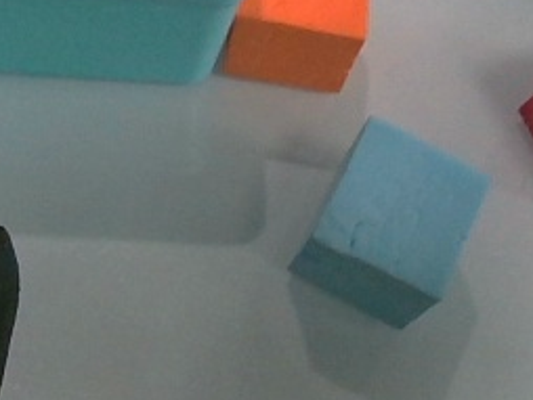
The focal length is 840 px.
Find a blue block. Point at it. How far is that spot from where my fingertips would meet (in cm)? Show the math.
Where the fingertips would meet: at (341, 260), depth ≈ 10.2 cm
Blue block: at (382, 250), depth ≈ 33.2 cm
Forward = object depth - fingertip depth = 33.2 - 10.2 = 23.0 cm
Right of the fingertips ≈ 3.7 cm
Down from the fingertips ≈ 4.4 cm
Distance = √(forward² + right² + down²) = √(23.0² + 3.7² + 4.4²) = 23.7 cm
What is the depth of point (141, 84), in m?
0.415
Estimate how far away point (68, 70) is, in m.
0.392
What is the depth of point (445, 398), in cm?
36.9
